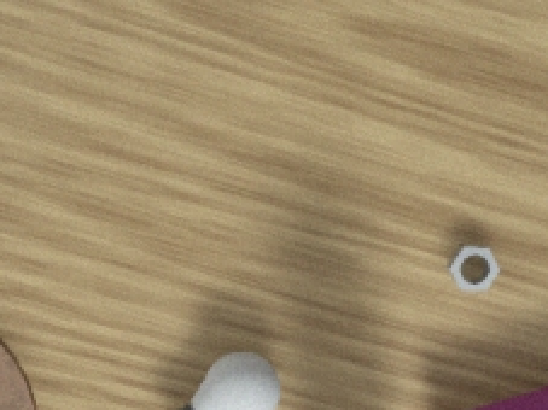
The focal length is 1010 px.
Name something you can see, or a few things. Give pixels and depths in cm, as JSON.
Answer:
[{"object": "nut", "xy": [486, 273], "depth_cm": 29.9}, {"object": "bulb", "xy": [225, 401], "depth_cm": 28.2}]

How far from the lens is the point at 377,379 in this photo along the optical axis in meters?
0.304

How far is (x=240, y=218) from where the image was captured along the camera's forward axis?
0.300 metres

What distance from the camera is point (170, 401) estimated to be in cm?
30.3

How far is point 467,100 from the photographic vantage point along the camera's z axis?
30.0cm
